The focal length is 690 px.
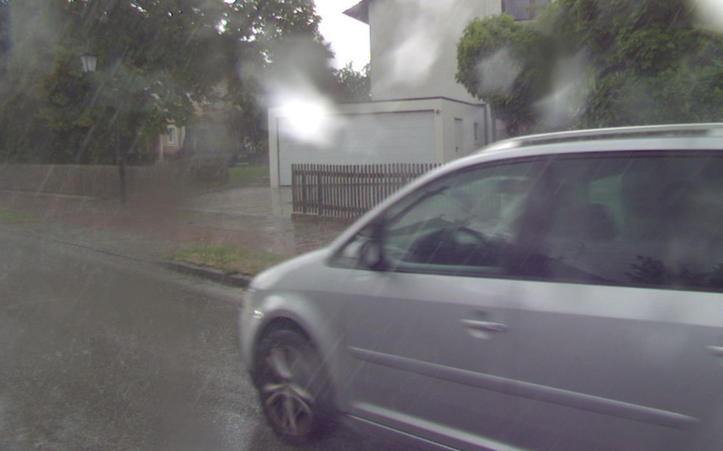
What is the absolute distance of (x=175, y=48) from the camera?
25.5 metres

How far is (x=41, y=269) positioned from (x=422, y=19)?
19.8m

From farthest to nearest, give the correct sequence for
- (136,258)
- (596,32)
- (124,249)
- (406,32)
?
(406,32), (124,249), (136,258), (596,32)

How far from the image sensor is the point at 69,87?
24.3 m

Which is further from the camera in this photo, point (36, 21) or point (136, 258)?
point (36, 21)

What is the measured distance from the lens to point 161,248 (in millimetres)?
11918

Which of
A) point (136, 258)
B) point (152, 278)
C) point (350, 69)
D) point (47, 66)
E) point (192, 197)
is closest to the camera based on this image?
point (152, 278)

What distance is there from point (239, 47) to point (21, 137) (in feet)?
31.8

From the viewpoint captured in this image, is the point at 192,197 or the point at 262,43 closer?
the point at 192,197

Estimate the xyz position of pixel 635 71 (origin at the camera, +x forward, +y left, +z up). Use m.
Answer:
(8.60, -3.59, 1.95)

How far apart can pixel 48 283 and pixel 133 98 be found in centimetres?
1730

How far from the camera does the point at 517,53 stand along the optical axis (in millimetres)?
14023

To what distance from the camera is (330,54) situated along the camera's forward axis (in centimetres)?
2858

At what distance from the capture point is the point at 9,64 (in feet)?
80.5

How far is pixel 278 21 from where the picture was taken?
27.9 m

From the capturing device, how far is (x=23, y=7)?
946 inches

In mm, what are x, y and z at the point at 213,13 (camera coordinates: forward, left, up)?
(27262, 5649, 8044)

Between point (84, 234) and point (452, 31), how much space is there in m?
16.6

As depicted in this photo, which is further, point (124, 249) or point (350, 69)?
point (350, 69)

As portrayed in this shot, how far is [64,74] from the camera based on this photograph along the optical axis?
2418 cm

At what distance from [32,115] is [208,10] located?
8321 millimetres

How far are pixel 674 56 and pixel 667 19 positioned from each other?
490 mm

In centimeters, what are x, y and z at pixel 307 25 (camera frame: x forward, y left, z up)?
(2612, 200, 736)
